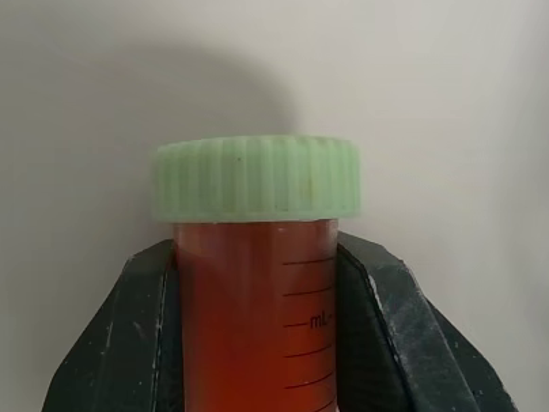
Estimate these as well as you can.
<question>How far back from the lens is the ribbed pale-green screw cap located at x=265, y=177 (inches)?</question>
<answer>3.0 inches</answer>
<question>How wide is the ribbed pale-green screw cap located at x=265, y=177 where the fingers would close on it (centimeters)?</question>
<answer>1.2 centimeters</answer>
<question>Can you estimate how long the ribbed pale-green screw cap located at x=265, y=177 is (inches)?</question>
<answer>1.2 inches</answer>
